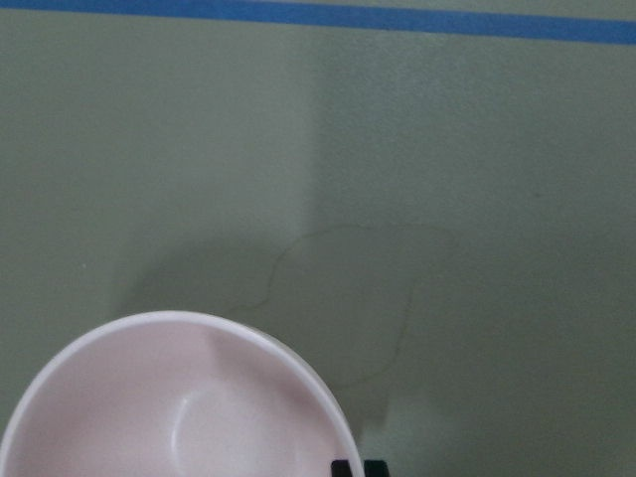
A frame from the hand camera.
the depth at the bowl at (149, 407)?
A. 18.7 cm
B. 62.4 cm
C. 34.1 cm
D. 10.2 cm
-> A.
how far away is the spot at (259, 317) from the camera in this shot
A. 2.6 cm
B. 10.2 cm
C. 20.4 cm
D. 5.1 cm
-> C.
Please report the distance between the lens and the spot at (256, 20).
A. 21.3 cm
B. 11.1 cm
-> A.
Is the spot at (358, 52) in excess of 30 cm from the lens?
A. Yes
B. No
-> B.
